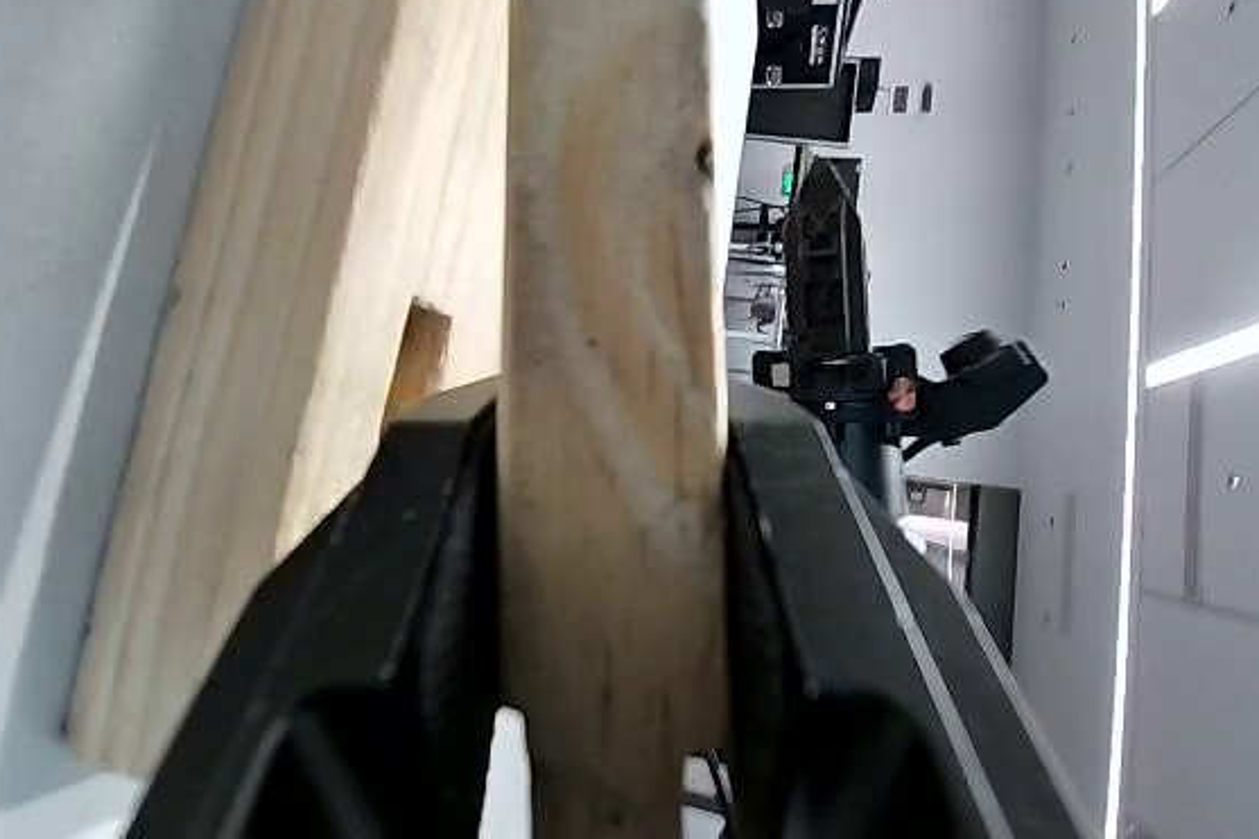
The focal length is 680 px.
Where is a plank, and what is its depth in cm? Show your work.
Pixel: (611, 444)
Edge pixels: (507, 296), (715, 294)
Span in pixels = sqrt((715 - 507)**2 + (296 - 294)**2) = 208 px
Real span ~ 2.0 cm
Depth = focal length * real span / span in pixels = 680 * 2.0 / 208 = 6.5 cm
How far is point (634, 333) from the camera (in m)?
0.064
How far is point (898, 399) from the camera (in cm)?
27.1
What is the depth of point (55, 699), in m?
0.090
